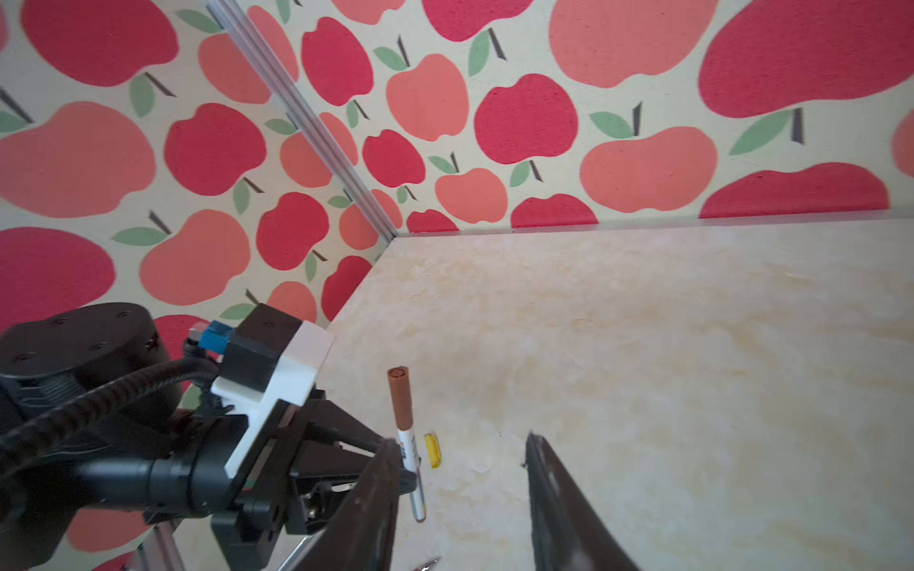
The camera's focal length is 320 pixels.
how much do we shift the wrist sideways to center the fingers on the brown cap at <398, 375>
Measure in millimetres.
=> Roughly 37 millimetres to the left.
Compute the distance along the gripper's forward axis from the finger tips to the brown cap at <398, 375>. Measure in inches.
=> Estimated 3.4 inches.
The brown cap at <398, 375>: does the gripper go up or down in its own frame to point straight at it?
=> Move the gripper down.
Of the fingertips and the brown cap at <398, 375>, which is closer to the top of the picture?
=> The brown cap at <398, 375> is nearer the top of the picture than the fingertips.
